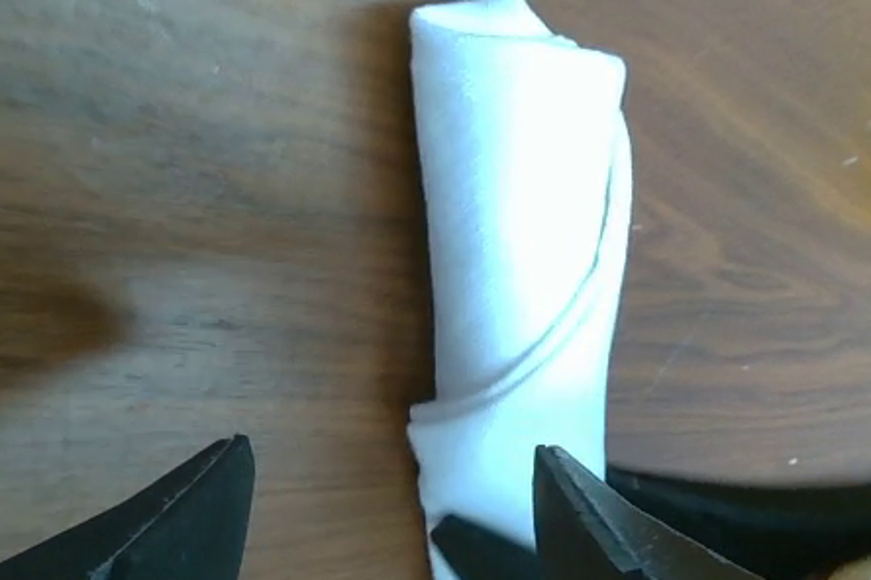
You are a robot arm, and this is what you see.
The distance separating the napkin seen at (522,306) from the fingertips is 6 cm.
